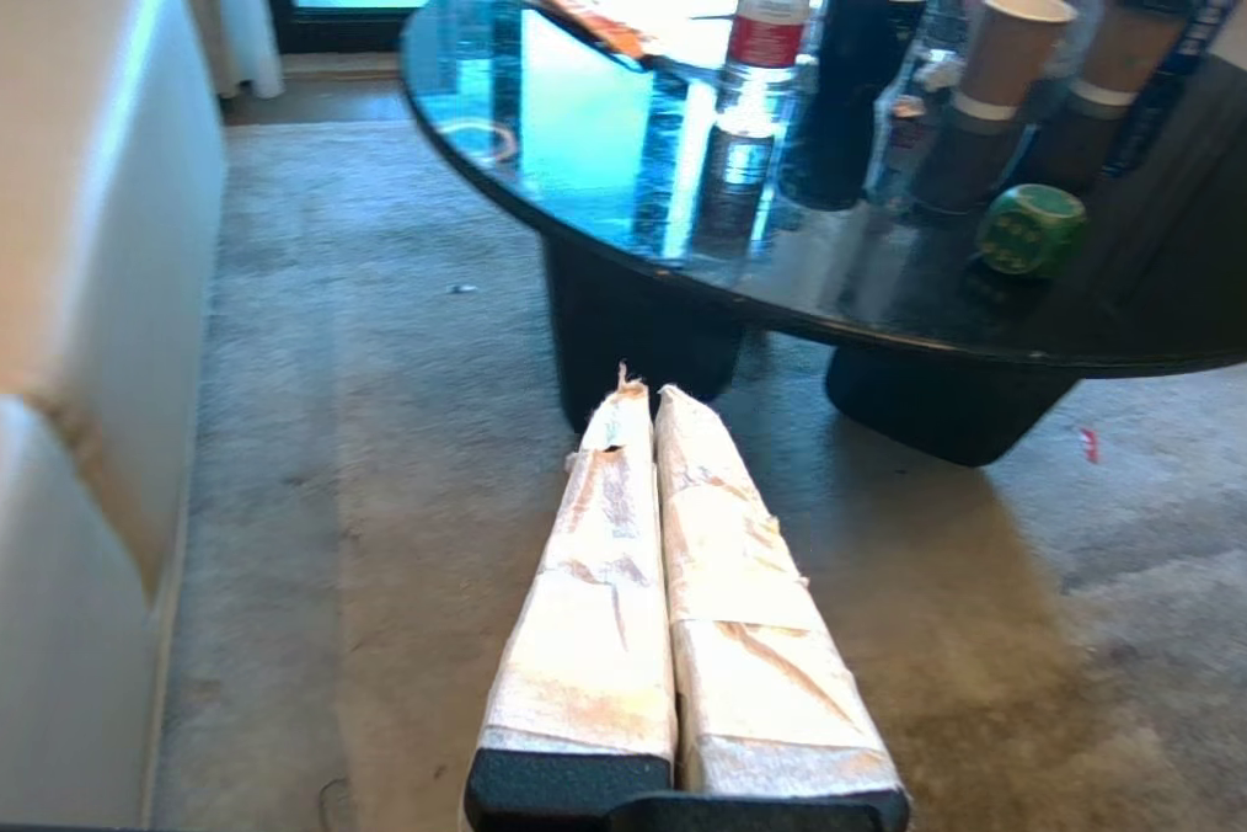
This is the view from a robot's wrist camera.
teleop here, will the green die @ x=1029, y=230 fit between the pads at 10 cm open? Yes
